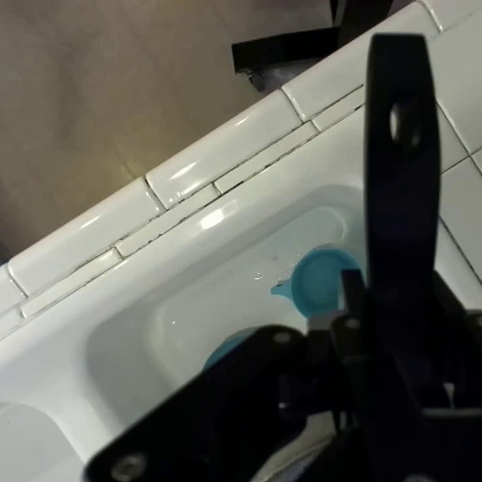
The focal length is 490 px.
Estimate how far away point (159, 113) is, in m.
1.410
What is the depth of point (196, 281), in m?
0.654
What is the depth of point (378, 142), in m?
0.128
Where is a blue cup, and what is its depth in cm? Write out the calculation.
Pixel: (311, 286)
Edge pixels: (295, 307), (349, 254)
Apparent size = √((349 - 295)² + (307 - 254)²) = 76 px
True size ≈ 9.6 cm
Depth = focal length × true size / apparent size = 490 × 9.6 / 76 = 61.9 cm
